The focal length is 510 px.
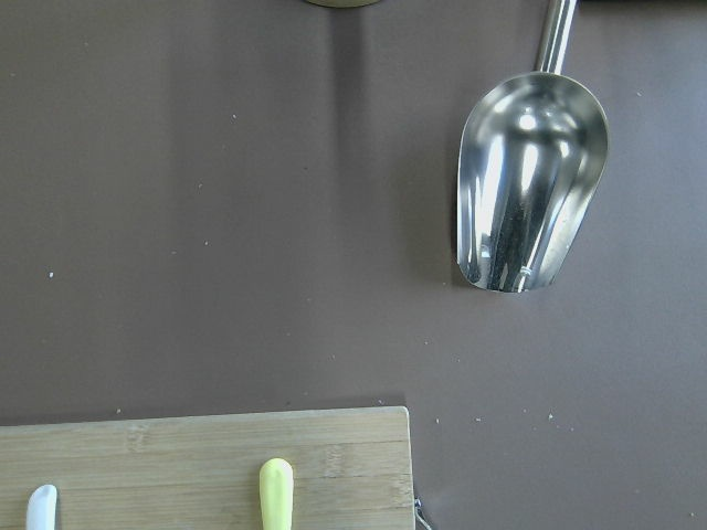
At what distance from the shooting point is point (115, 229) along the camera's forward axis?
14.71 inches

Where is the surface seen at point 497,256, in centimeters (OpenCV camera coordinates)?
(9.9, -0.5, 35.6)

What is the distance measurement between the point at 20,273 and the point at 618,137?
45.0 centimetres

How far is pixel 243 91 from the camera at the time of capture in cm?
38.0

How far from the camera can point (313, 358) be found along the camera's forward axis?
14.50 inches

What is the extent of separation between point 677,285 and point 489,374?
15.2cm

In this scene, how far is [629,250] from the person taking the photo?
14.68 inches

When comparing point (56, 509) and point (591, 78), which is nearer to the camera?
point (56, 509)

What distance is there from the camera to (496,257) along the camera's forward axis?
1.168 ft

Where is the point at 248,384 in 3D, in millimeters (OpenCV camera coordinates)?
(-77, 87, 367)

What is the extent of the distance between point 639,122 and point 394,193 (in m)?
0.189

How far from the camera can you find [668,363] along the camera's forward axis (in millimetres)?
368

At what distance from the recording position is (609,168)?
0.376 meters

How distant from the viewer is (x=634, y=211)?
374mm

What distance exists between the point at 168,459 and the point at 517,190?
0.301 m

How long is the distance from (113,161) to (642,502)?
45.5cm

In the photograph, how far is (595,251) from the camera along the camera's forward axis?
37.3 cm

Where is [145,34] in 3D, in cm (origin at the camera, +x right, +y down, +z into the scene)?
(-15.7, -17.2, 38.2)

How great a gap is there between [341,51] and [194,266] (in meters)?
0.193

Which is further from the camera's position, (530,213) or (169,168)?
(169,168)

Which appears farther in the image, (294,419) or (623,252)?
(623,252)
